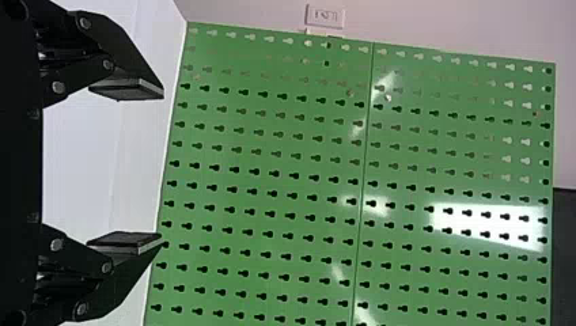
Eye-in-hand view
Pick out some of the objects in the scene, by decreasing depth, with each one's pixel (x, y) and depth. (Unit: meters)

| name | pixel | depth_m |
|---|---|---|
| white wall outlet | [325, 16] | 0.916 |
| green metal pegboard | [309, 179] | 0.737 |

